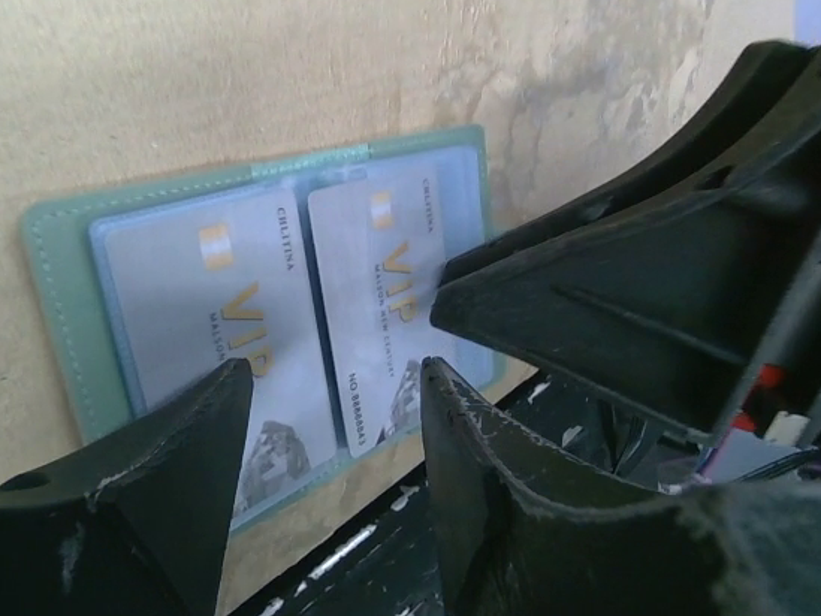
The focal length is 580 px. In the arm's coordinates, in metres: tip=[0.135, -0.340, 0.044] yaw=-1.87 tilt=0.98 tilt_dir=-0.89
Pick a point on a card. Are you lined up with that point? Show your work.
Card: at (204, 275)
Spot straight below the gripper: (281, 354)
Error right in the image ~ -0.024 m
Error up in the image ~ 0.024 m
Image right, in the arm's axes = (cos(yaw), sin(yaw)) = (cos(-1.87), sin(-1.87)) = (-0.295, -0.956)
Image up, in the arm's axes = (-sin(yaw), cos(yaw)) = (0.956, -0.295)
Move = error right * image right + error up * image up = -0.024 * (-0.295, -0.956) + 0.024 * (0.956, -0.295) = (0.030, 0.016) m
Goal = tip + move = (0.135, -0.340) + (0.030, 0.016) = (0.165, -0.324) m
Distance to move = sqrt(0.030**2 + 0.016**2) = 0.034 m
Lined up (within 0.02 m)? 0.034 >= 0.02, so no
